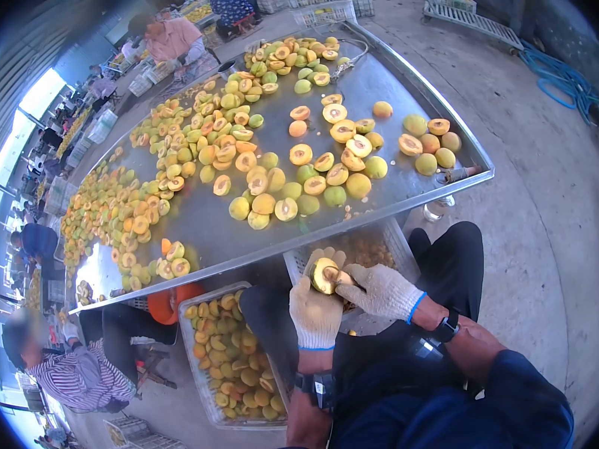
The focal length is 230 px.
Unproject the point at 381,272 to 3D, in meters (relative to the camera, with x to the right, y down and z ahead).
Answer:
(0.138, 0.080, 0.364)

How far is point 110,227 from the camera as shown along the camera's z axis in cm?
81.4

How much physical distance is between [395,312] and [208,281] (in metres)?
0.95

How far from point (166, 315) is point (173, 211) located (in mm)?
485

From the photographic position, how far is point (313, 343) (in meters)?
0.36

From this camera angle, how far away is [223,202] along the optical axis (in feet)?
2.33

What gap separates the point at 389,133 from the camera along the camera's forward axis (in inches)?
24.01

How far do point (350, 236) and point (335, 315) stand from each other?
23.29 inches

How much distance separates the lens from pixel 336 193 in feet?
1.83

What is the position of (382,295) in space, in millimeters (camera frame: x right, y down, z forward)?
(132, 113, 340)

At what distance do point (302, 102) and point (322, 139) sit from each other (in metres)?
0.21

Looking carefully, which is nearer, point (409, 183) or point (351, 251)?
point (409, 183)

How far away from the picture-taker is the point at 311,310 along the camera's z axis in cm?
36.8

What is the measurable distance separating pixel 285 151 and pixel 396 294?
1.687 ft

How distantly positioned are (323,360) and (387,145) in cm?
56.3

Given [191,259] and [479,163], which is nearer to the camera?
[479,163]

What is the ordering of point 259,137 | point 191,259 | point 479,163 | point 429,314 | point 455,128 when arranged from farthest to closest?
point 259,137 > point 191,259 > point 455,128 > point 479,163 > point 429,314

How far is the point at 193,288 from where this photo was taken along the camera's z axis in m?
0.97

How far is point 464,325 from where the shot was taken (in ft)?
0.93

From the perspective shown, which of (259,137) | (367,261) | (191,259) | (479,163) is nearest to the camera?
(479,163)

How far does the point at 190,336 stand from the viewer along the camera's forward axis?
75.4 centimetres

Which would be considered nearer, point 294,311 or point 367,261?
point 294,311

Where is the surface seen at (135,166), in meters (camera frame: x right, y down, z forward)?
(-0.904, -0.326, 1.010)
